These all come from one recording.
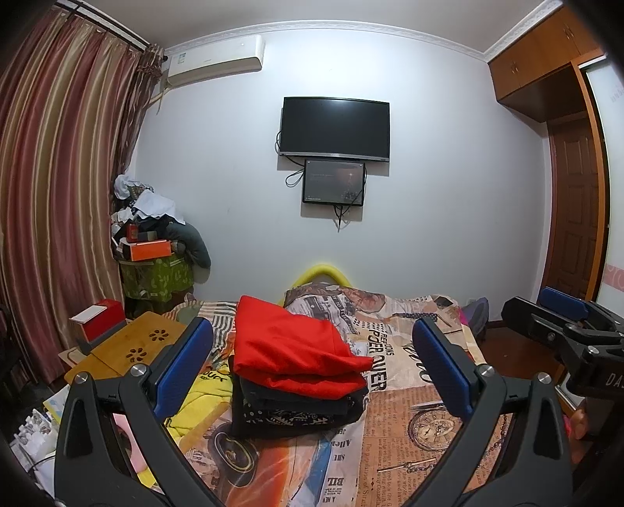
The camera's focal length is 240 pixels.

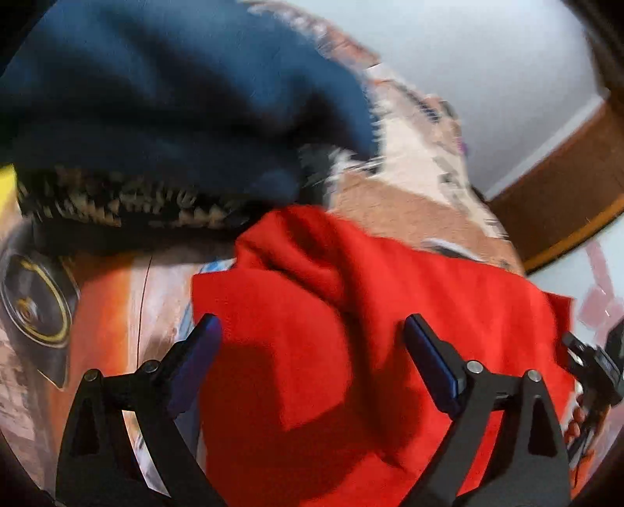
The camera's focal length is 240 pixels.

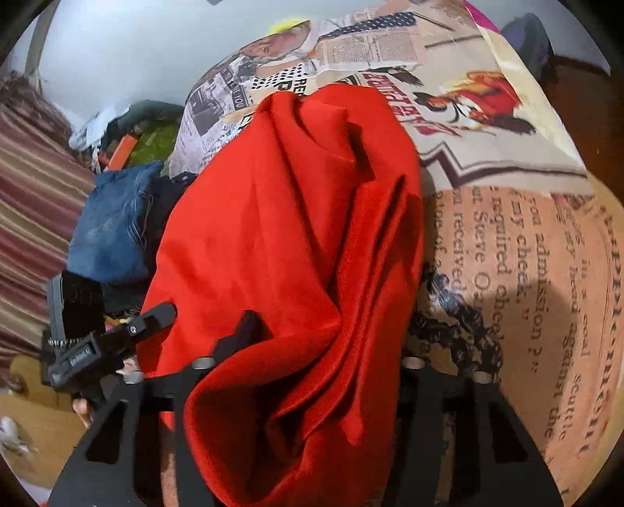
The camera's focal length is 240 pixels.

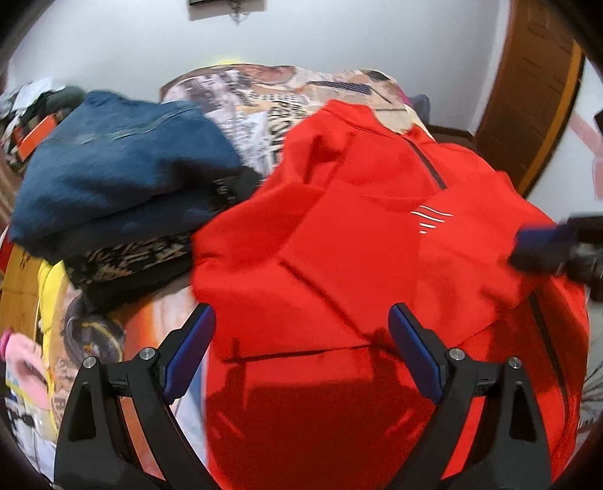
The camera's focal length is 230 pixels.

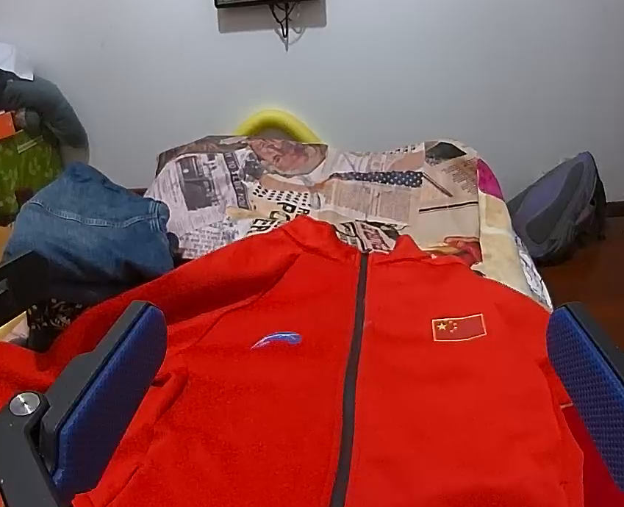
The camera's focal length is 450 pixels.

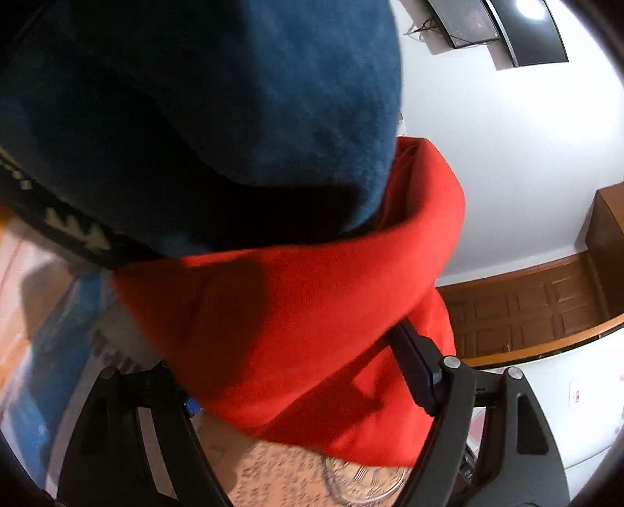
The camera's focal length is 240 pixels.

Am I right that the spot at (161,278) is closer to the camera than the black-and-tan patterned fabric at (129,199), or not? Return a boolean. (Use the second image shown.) false
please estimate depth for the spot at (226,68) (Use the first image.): The spot at (226,68) sits 1.39 meters from the camera.
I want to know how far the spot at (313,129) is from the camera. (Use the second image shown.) The camera depth at the spot at (313,129) is 0.11 meters.
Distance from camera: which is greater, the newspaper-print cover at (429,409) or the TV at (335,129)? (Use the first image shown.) Between the newspaper-print cover at (429,409) and the TV at (335,129), the object deeper in the scene is the TV.
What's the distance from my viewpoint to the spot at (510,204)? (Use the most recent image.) The depth of the spot at (510,204) is 1.27 meters.
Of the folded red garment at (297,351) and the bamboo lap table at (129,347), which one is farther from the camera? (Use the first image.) Looking at the bamboo lap table at (129,347) and the folded red garment at (297,351), the one further back is the bamboo lap table.
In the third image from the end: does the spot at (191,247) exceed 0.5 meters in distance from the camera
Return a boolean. false
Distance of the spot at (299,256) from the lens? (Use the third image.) Relative to the camera, the spot at (299,256) sits at a depth of 0.08 meters.
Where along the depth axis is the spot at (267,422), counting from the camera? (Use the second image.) The spot at (267,422) appears at a camera distance of 0.10 meters.
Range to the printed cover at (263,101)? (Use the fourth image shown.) The z-distance from the camera to the printed cover at (263,101) is 0.48 meters.
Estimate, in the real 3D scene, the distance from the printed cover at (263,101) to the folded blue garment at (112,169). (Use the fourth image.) Taking depth into account, the printed cover at (263,101) and the folded blue garment at (112,169) are 0.45 meters apart.
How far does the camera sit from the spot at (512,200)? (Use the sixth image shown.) The range from the camera to the spot at (512,200) is 1.24 meters.
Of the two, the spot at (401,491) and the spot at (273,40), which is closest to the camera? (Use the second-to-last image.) Between the spot at (401,491) and the spot at (273,40), the lens is nearest to the spot at (401,491).
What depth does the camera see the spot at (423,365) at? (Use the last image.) In camera coordinates, the spot at (423,365) has a depth of 0.07 meters.
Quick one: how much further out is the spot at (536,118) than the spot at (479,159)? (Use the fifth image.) The range offset of the spot at (536,118) beyond the spot at (479,159) is 0.62 meters.
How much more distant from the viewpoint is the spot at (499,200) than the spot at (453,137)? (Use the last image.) Relative to the camera, the spot at (499,200) is deeper than the spot at (453,137) by 0.20 meters.
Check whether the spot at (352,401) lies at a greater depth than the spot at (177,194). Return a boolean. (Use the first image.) false
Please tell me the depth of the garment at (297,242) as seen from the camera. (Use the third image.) The range from the camera to the garment at (297,242) is 0.09 meters.
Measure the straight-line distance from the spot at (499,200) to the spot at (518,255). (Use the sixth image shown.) The distance separating the spot at (499,200) and the spot at (518,255) is roughly 0.74 meters.
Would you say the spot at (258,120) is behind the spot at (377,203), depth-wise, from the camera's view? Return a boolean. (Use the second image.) false
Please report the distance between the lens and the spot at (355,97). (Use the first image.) The camera is separated from the spot at (355,97) by 1.44 meters.
